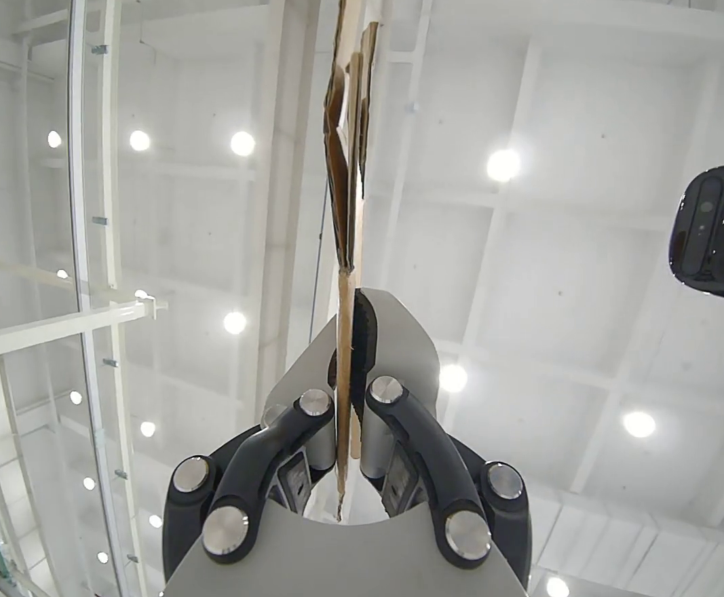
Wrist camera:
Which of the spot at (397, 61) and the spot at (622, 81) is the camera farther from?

The farther one is the spot at (397, 61).

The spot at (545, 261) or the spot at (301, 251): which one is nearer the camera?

It looks like the spot at (545, 261) is nearer.

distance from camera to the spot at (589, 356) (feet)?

Close to 10.0 ft.

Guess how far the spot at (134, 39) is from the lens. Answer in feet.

About 10.0 ft.

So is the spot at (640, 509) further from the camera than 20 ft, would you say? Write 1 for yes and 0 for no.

0

